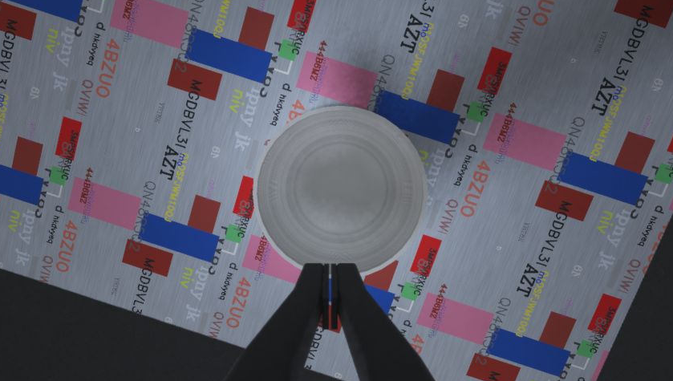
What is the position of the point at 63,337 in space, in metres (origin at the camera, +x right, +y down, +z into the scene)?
(-0.946, 0.509, 1.395)

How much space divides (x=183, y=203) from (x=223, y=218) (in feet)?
0.12

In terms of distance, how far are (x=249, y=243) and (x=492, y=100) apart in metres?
0.23

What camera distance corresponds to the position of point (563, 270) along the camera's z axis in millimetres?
328

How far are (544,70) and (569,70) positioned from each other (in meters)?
0.02

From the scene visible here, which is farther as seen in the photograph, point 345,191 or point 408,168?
point 345,191

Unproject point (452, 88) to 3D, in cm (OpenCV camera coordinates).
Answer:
(8.9, -7.9, 31.2)

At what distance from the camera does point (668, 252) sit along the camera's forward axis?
1268mm

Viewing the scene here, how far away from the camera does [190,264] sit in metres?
0.34

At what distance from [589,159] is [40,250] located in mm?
458

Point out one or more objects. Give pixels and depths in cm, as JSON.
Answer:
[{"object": "bowl", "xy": [340, 189], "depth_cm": 32.3}]

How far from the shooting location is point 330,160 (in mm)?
320

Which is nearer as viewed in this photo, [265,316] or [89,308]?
[265,316]

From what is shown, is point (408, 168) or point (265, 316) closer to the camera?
point (408, 168)

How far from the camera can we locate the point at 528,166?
318 millimetres

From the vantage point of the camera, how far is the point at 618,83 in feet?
1.01

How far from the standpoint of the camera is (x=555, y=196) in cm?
32.0

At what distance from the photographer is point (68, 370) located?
1.41 metres
